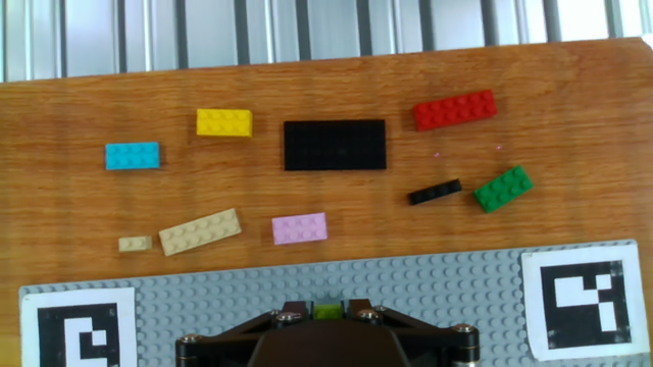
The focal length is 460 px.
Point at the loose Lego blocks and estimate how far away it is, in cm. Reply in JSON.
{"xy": [299, 228], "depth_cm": 28.2}
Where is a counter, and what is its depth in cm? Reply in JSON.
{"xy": [571, 121], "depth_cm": 29.3}
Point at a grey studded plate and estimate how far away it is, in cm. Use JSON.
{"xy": [409, 291], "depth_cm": 28.4}
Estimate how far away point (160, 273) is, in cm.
29.1
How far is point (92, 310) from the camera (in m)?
0.29
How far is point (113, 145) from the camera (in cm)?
29.2
